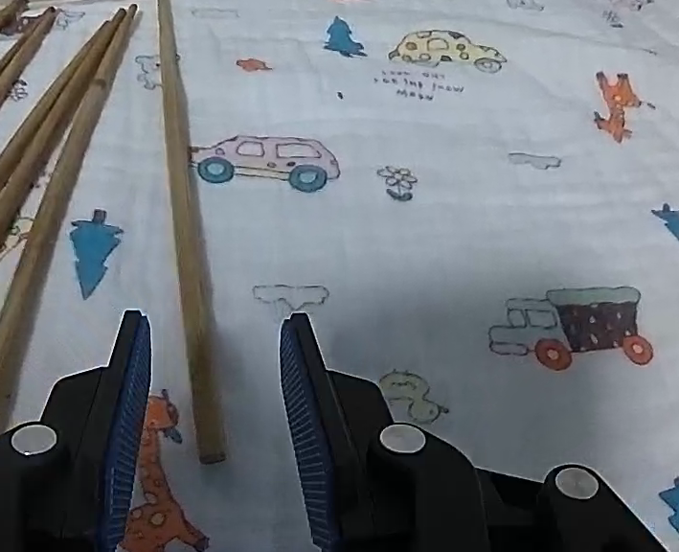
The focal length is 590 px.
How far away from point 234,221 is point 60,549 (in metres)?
0.139

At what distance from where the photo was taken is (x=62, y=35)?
0.244m

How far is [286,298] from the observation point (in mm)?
178

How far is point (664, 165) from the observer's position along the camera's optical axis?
0.224 metres

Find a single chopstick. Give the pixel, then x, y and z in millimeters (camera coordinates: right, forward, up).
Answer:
(183,202), at (-52, 191, 24)

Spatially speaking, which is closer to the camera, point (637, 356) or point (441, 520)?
point (441, 520)

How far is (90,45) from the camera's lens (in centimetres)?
23.3

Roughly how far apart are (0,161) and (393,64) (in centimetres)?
16.9

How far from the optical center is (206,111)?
0.728 ft

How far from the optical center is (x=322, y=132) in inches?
8.64

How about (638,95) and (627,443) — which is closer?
(627,443)

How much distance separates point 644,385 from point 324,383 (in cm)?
12.2

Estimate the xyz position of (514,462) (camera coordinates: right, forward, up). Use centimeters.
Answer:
(5.0, 15.3, -5.2)

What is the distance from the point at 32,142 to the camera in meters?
0.197

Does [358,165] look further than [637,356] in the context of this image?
Yes

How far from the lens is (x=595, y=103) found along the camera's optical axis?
24.3 centimetres

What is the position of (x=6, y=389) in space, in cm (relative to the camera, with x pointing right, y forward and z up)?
(-9.3, 14.8, -3.6)

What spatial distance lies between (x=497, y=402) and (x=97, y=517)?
12.2 cm
